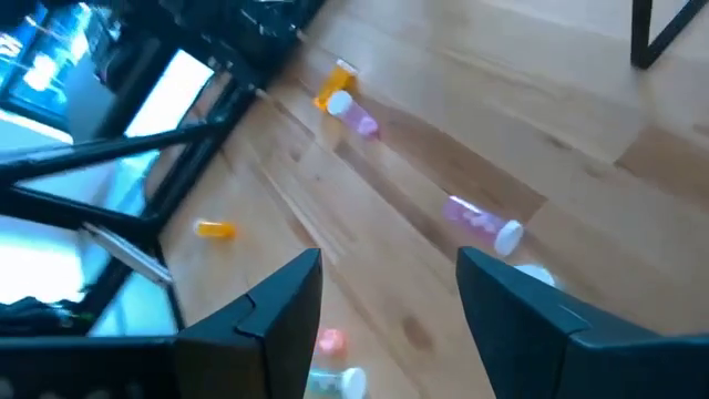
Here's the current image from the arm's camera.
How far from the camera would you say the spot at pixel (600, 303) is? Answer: 238 mm
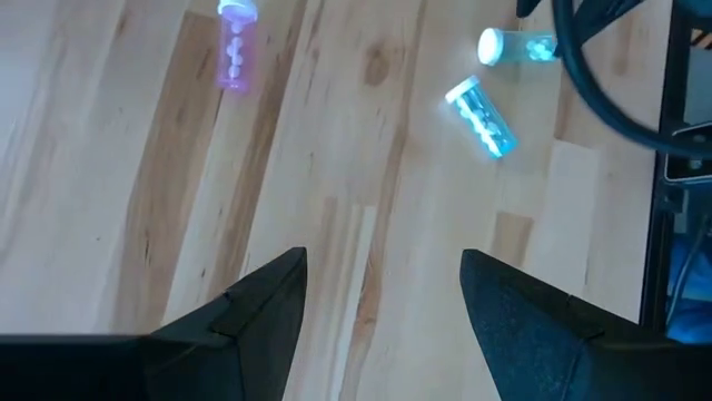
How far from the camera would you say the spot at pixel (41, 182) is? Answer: 247 mm
